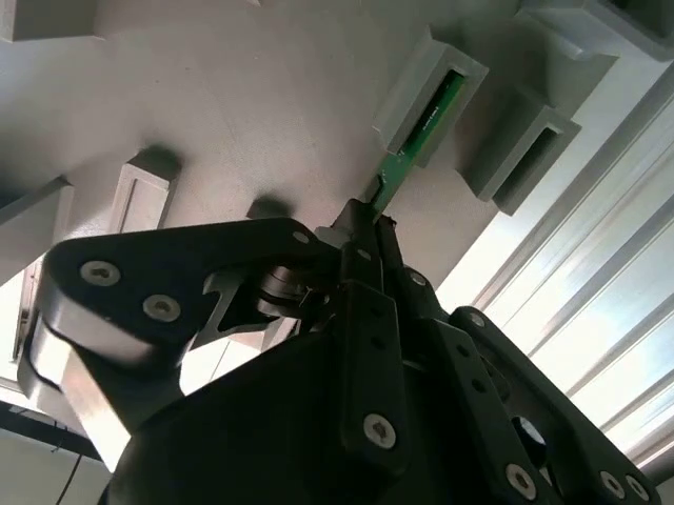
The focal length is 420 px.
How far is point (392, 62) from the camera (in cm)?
14.1
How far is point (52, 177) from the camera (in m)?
0.165
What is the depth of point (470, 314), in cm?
12.3
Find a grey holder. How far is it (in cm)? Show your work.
Position in the image: (532, 134)
Edge pixels: (486, 200), (550, 108)
Apparent span = √((550 - 486)² + (200 - 108)²) = 112 px
Actual span ≈ 3.4 cm
Distance = focal length · actual span / apparent span = 420 · 3.4 / 112 = 12.8 cm
